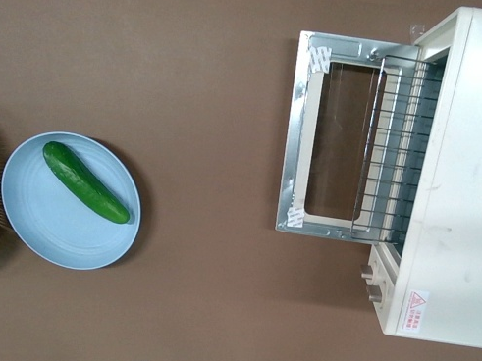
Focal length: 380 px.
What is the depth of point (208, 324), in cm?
69.0
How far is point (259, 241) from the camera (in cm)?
64.1
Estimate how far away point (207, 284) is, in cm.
66.7
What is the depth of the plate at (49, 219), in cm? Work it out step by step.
Real size ~ 22.7 cm
Opposite edges: (18, 147), (124, 253)
Apparent size = sqrt((124 - 18)**2 + (253 - 147)**2) = 150 px
Distance from the camera = focal length * real size / apparent size = 380 * 22.7 / 150 = 57.5 cm
